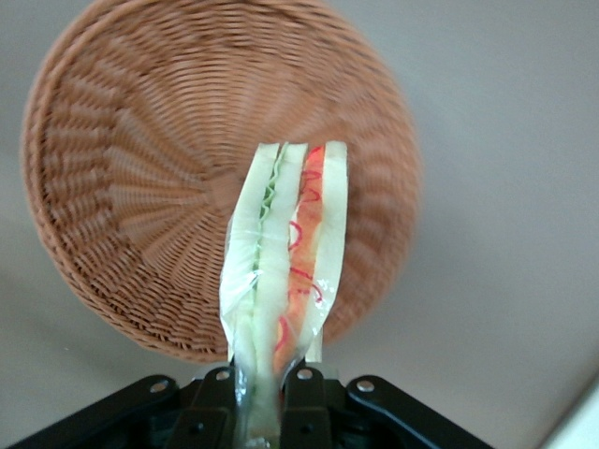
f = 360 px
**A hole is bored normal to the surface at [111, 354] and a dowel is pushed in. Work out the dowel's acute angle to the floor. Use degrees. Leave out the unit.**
90

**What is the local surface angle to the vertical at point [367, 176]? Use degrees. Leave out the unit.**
44

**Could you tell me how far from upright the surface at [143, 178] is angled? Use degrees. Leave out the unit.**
86

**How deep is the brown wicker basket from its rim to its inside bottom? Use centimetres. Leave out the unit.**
4.9

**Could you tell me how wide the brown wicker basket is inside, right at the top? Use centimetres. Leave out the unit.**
28.0

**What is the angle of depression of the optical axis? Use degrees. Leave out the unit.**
74

